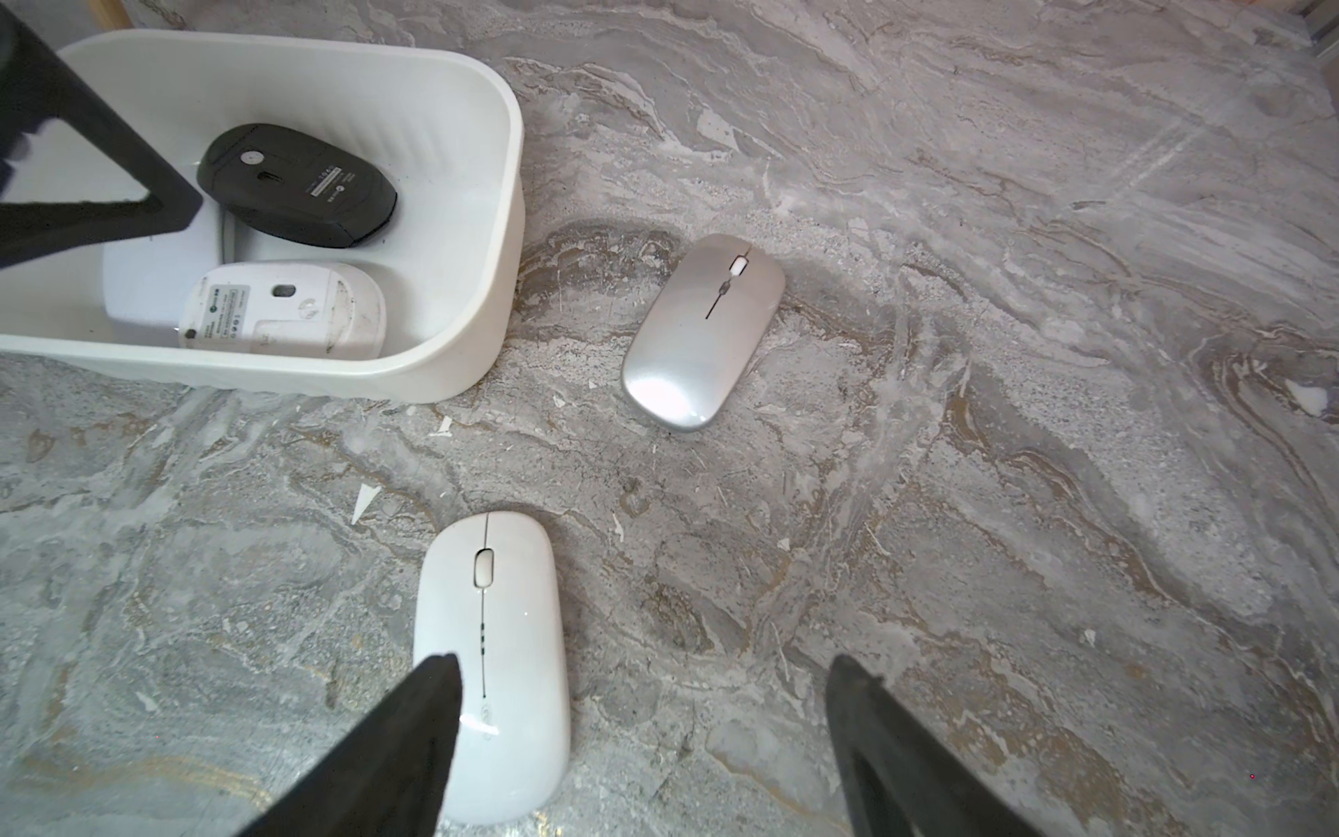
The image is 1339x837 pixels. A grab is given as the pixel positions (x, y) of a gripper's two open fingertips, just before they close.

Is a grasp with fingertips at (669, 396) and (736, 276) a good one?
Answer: No

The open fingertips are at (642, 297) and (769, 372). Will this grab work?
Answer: Yes

